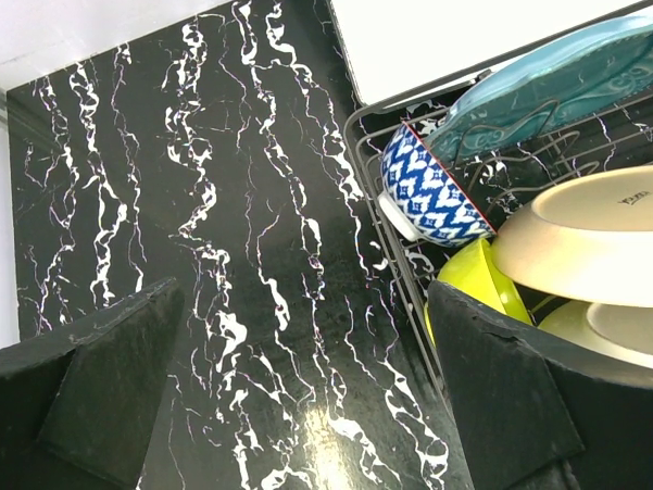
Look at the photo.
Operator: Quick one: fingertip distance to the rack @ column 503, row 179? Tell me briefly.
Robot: About 33.5 cm.
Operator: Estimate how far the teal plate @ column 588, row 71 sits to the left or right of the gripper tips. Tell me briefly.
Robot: For the teal plate @ column 588, row 71: 20.0 cm right.
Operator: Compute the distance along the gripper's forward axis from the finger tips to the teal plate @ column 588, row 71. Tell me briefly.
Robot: 20.4 cm.
